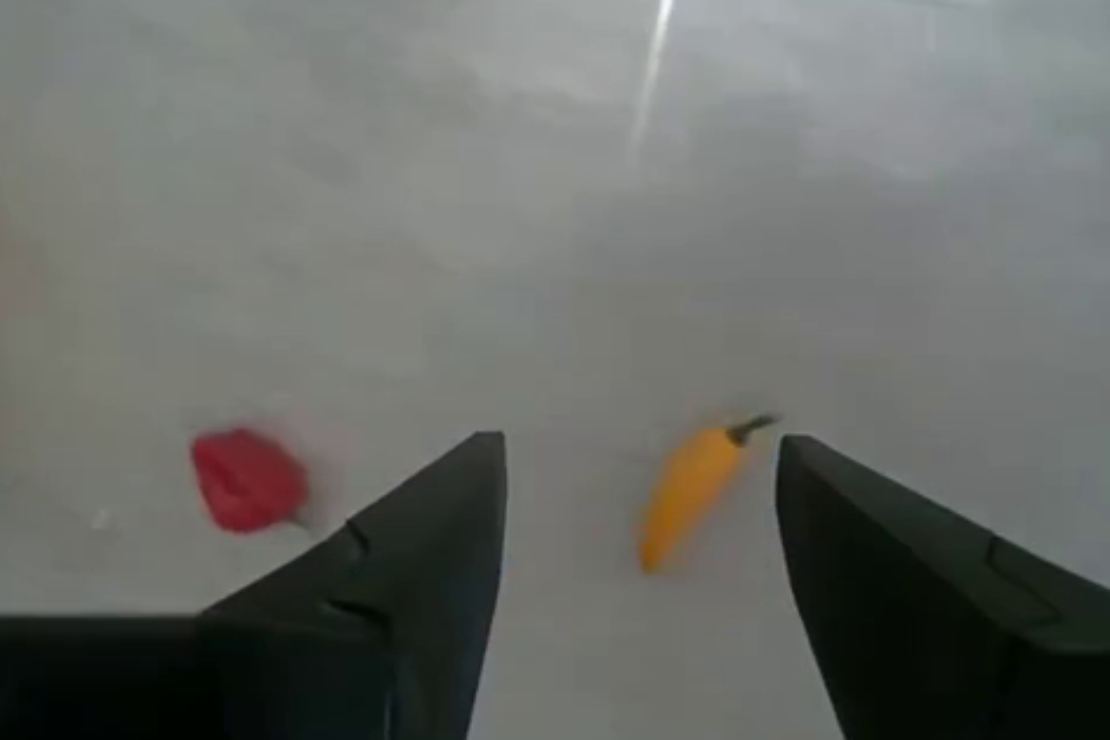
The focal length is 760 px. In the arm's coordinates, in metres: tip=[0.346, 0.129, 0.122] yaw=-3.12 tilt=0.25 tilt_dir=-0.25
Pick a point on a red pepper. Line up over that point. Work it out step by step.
Red pepper: pixel (246, 479)
Spot straight below the gripper: (711, 277)
Offset right in the picture: about -0.143 m
Offset up in the picture: about -0.068 m
Picture right, in the arm's axes = (cos(yaw), sin(yaw)) = (cos(-3.12), sin(-3.12)) = (-1.000, -0.022)
Picture up, in the arm's axes = (-sin(yaw), cos(yaw)) = (0.022, -1.000)
Move = offset right * picture right + offset up * picture up = -0.143 * (-1.000, -0.022) + (-0.068) * (0.022, -1.000) = (0.142, 0.071) m
Goal = tip + move = (0.346, 0.129) + (0.142, 0.071) = (0.488, 0.200) m
Length of the move = sqrt(0.142^2 + 0.071^2) = 0.159 m
Already lined up (within 0.02 m)? 0.159 >= 0.02, so no
